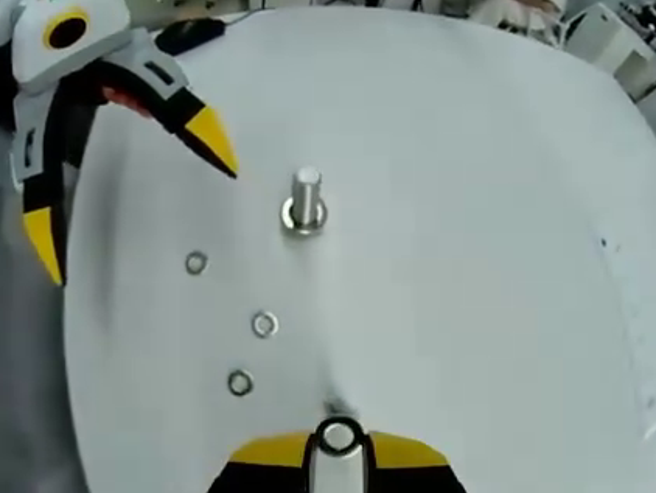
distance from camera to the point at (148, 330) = 0.224 m
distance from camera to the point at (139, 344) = 0.218 m
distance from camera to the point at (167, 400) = 0.203 m
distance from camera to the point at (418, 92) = 0.364 m
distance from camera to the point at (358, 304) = 0.248 m
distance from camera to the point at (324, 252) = 0.263 m
